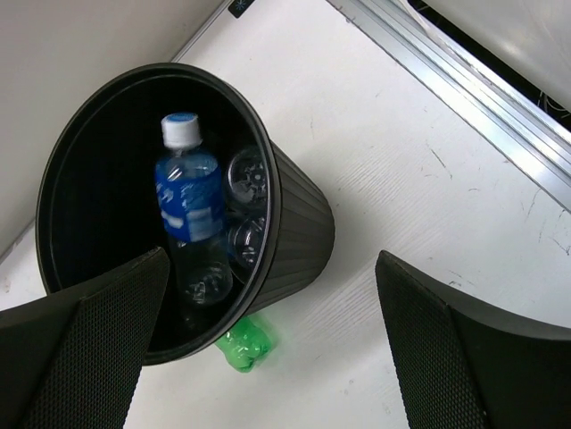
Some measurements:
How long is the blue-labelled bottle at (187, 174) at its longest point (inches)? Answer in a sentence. The estimate for the length of the blue-labelled bottle at (187, 174) is 7.2in.
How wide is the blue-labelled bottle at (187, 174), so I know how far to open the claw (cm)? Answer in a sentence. The span of the blue-labelled bottle at (187, 174) from edge to edge is 5.9cm.
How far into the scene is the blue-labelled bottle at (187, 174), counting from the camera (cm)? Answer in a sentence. From the lens, the blue-labelled bottle at (187, 174) is about 31.6cm away.
